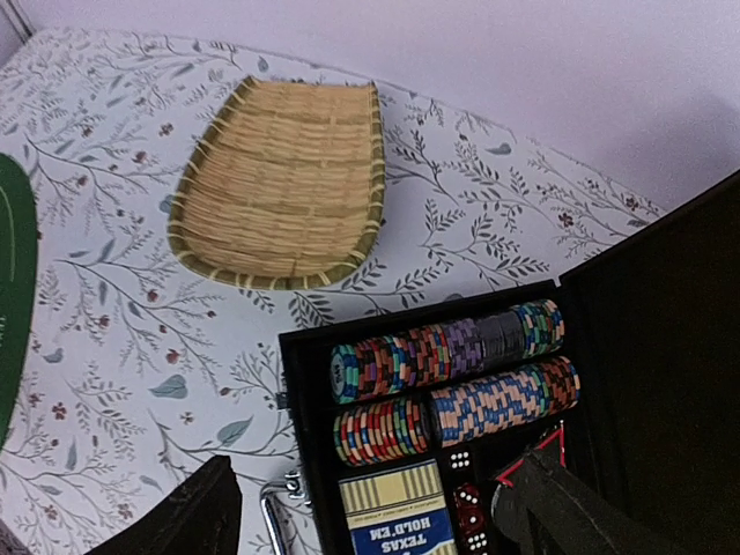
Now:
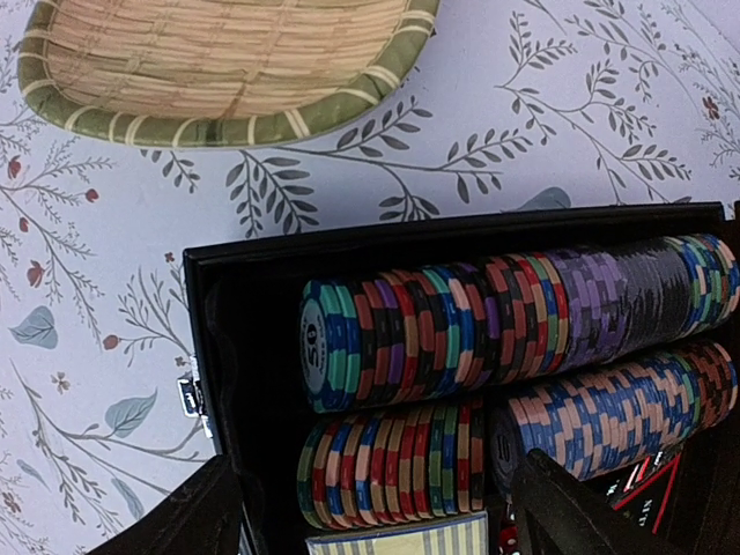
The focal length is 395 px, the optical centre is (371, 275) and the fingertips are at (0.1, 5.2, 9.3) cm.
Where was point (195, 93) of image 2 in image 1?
[272, 263]
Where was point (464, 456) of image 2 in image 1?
[409, 413]
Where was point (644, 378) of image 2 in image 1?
[506, 376]
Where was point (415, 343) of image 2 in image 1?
[380, 362]
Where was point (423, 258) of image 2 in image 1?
[383, 332]
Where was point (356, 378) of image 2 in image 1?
[357, 378]
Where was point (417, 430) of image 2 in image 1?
[387, 404]
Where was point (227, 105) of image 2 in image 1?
[290, 271]
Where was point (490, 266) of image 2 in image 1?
[411, 330]
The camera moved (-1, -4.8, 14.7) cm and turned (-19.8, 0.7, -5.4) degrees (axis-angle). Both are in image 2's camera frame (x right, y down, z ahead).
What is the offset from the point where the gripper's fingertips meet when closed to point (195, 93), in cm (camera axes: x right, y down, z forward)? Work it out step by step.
In image 1: (272, 263)
Lens distortion: too large to triangulate
Depth by eye ≈ 11.8 cm
Right of the camera ≈ -6.1 cm
Down from the camera ≈ -6.3 cm
From the fingertips = (right, down, depth) - fingertips = (-6.1, -6.3, 11.8) - (0.1, 5.2, 9.3) = (-6.2, -11.5, 2.5) cm
Would the fingertips close on that exact spot? no
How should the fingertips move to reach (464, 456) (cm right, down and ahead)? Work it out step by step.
In image 1: (409, 413)
Lens distortion: large, but it has little effect on this depth
With the camera's turn undone = (409, 413) rotated by (19.8, -0.7, 5.4) degrees = (396, 274)
Shift in y = 274 - 456 = -182 px
Pixels from centre = 274 - 275 = -1 px
Depth = (focal length · move down - pixels from centre · move ahead) / shift = (395 · (-4.8) - (-1) · 14.7) / (-182) = (-1896 - (-14.7)) / (-182) = -1881.3 / (-182) = 10.3 cm
Right of the camera ≈ 2.7 cm
Down from the camera ≈ 5.2 cm
From the fingertips = (right, down, depth) - fingertips = (2.7, 5.2, 10.3) - (0.1, 5.2, 9.3) = (2.6, 0.0, 1.0) cm
Would the fingertips close on that exact spot? maybe
